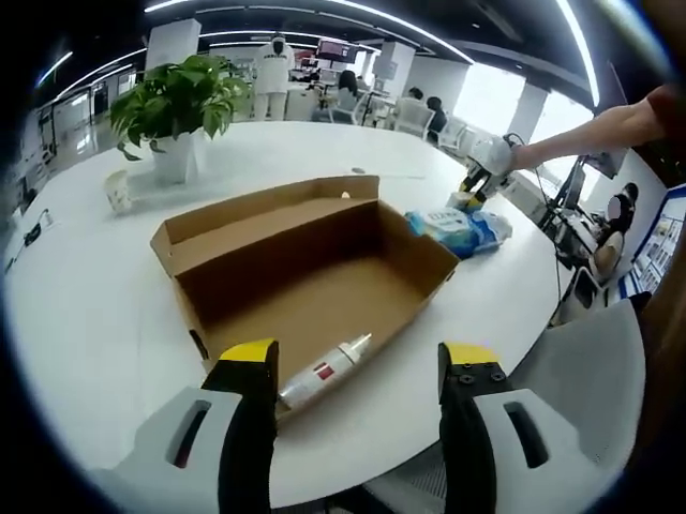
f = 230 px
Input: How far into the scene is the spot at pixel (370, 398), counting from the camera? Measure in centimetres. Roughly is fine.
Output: The depth is 21 centimetres.
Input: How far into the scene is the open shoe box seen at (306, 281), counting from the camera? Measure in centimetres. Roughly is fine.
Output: The depth is 30 centimetres.
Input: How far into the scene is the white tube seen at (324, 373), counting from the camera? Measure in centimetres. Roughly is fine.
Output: The depth is 19 centimetres.
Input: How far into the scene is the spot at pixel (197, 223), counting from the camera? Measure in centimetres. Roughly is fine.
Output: The depth is 29 centimetres.
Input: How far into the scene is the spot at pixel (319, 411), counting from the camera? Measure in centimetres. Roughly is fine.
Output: The depth is 19 centimetres.
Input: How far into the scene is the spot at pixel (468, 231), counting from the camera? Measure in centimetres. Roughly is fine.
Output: The depth is 39 centimetres.
